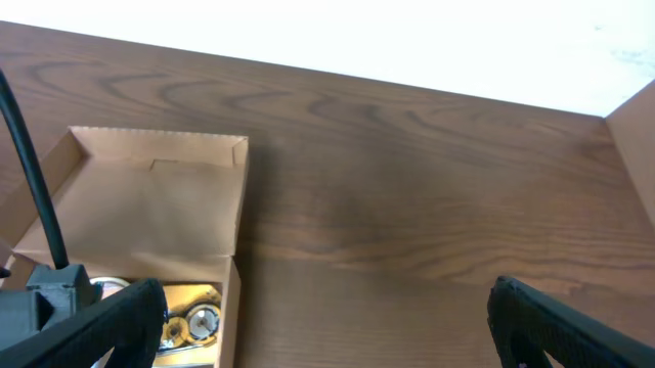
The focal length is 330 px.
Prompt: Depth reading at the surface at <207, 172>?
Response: It's about 38.8 cm away.

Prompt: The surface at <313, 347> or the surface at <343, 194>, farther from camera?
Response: The surface at <343, 194> is farther.

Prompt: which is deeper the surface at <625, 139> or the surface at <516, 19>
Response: That would be the surface at <625, 139>.

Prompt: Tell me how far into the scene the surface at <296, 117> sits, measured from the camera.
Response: 53.7 cm from the camera.

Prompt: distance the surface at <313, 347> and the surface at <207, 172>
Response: About 23.4 cm, straight-line.

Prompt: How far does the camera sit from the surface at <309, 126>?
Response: 53.1 cm or so.

